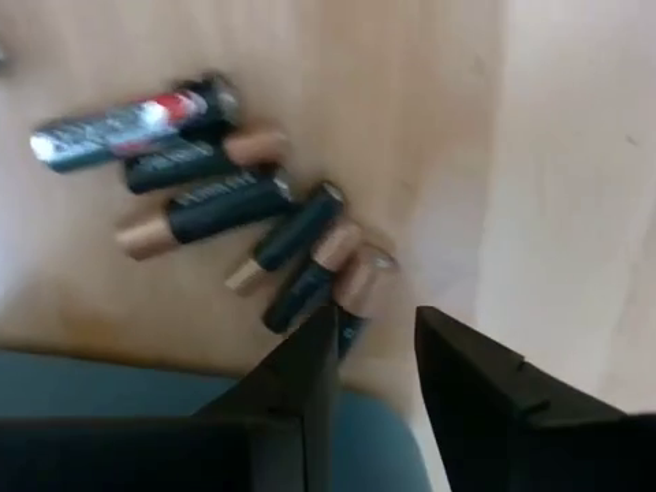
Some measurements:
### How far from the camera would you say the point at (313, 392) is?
6.9 centimetres.

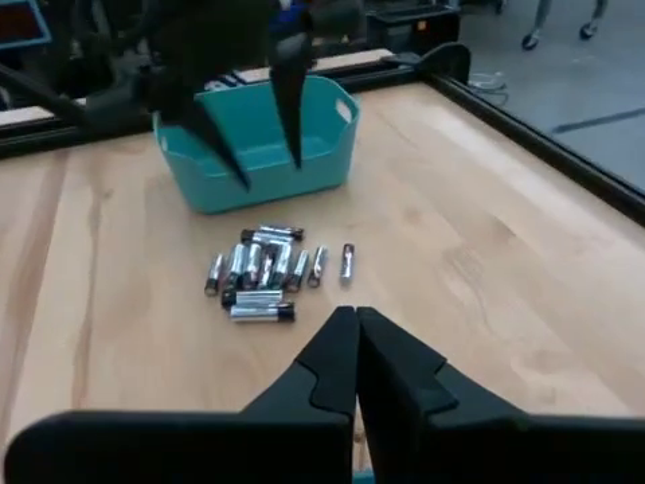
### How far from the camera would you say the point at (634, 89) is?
270.6 centimetres.

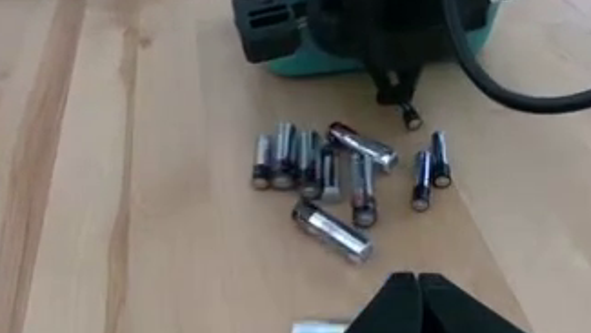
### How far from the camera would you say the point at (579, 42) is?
45.3 centimetres.

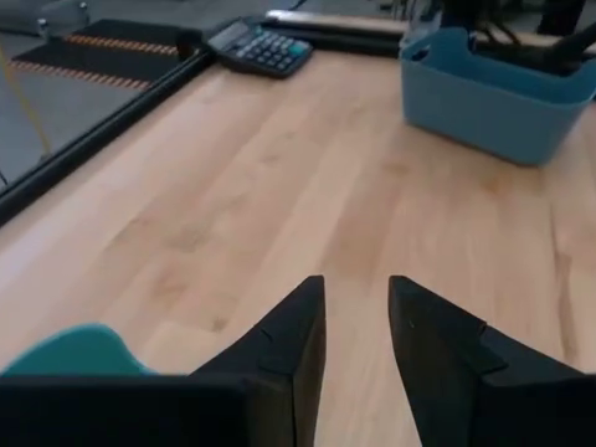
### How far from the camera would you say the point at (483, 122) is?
41.2 centimetres.

